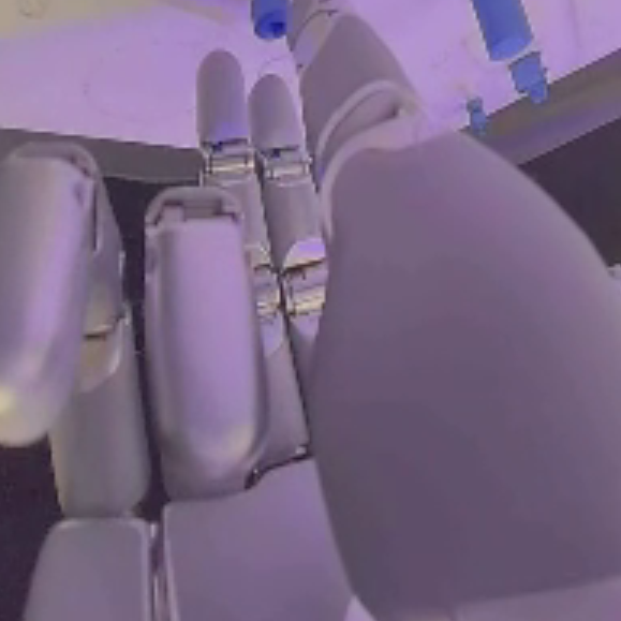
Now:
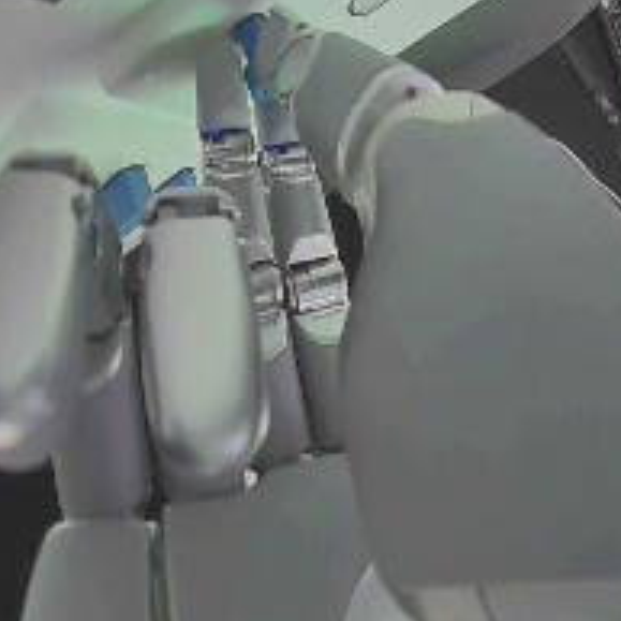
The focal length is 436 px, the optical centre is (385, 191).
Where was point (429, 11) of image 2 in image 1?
out of view
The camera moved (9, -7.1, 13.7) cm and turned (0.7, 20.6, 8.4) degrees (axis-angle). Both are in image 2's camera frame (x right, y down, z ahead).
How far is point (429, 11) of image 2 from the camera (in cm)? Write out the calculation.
Same point in image 1: out of view, so can't triangulate
Depth ≈ 22.5 cm
